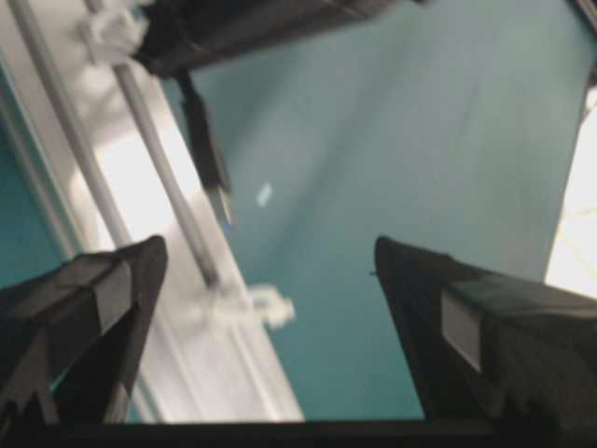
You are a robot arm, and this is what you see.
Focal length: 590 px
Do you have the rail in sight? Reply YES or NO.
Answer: YES
